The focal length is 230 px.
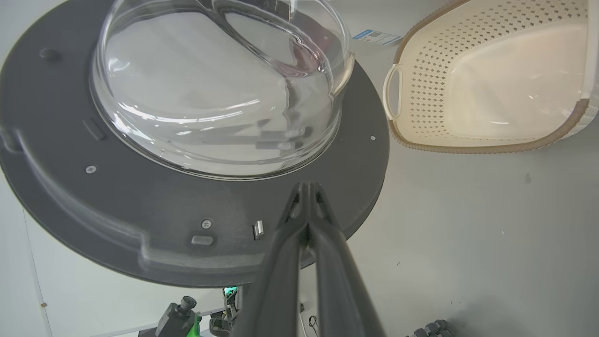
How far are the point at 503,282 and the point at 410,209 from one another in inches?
8.81

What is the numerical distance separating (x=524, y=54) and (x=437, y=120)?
6.34 inches

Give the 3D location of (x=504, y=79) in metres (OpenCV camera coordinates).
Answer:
(0.359, -0.150, 0.388)

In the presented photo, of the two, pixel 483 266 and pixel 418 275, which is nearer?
pixel 483 266

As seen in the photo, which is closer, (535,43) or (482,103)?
(535,43)

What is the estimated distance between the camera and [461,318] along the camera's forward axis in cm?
43.3

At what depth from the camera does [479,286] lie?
40.9 centimetres

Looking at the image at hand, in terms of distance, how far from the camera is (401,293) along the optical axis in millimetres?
558

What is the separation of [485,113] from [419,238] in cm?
29.8

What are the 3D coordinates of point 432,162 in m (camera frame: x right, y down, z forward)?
(0.304, -0.009, 0.520)

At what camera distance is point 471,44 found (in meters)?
0.385

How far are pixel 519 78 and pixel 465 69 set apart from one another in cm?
8.8

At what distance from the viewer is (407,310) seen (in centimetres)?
53.8

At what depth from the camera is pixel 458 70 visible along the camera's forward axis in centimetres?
43.1

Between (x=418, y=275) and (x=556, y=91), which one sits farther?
(x=418, y=275)

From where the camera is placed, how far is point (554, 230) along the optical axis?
32.2 cm

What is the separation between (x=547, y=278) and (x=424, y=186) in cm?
25.6

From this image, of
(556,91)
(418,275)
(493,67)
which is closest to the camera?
(556,91)

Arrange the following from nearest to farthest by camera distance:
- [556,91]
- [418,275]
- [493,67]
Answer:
[556,91] → [493,67] → [418,275]

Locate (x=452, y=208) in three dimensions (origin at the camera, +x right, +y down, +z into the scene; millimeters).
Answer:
(317, 88, 468)

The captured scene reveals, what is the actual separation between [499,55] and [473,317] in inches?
18.64

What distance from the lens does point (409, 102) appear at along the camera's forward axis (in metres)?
0.423

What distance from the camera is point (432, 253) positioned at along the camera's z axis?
502 mm
